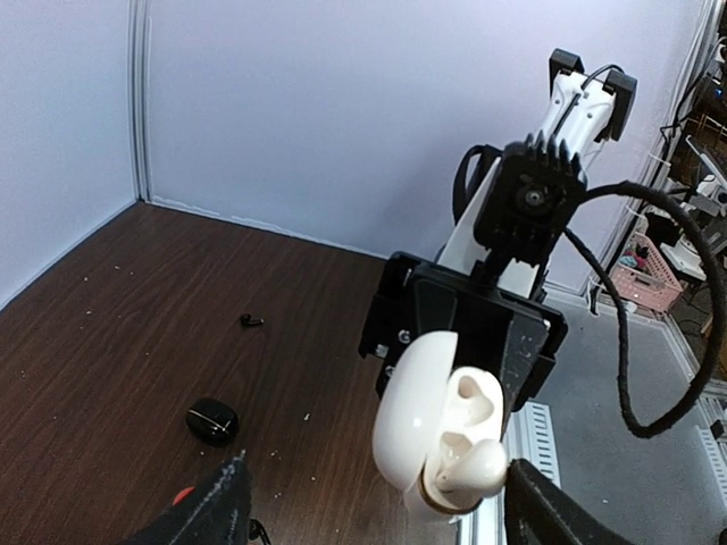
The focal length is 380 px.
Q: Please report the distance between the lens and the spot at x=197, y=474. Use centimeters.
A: 32.6 centimeters
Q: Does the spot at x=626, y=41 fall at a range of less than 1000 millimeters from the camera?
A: yes
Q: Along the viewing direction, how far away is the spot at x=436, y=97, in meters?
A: 0.580 meters
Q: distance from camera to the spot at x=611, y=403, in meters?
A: 0.495 meters
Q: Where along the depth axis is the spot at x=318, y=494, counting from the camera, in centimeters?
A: 33.9 centimeters
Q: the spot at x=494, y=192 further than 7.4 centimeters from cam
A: yes
